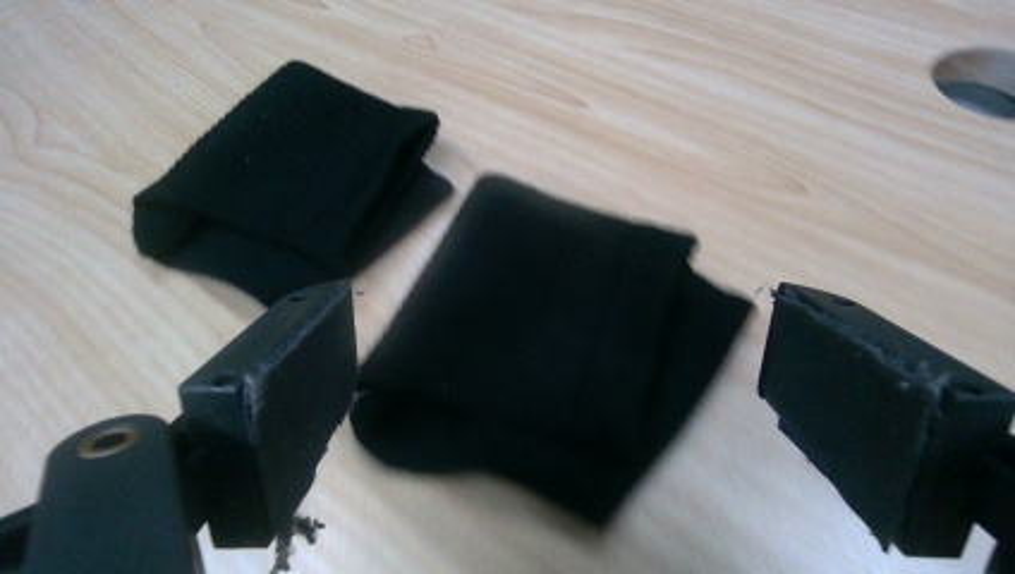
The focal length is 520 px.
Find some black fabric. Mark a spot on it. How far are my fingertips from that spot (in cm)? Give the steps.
Where the fingertips would meet: pixel (547, 316), depth ≈ 11.2 cm
Black fabric: pixel (300, 185), depth ≈ 19.3 cm
Forward = object depth - fingertip depth = 19.3 - 11.2 = 8.1 cm
Right of the fingertips ≈ -8.6 cm
Down from the fingertips ≈ -4.4 cm
Straight-line distance = sqrt(forward^2 + right^2 + down^2) = sqrt(8.1^2 + (-8.6)^2 + (-4.4)^2) = 12.6 cm
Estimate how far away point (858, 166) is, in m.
0.204
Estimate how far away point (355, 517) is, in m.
0.148
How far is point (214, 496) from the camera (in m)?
0.067
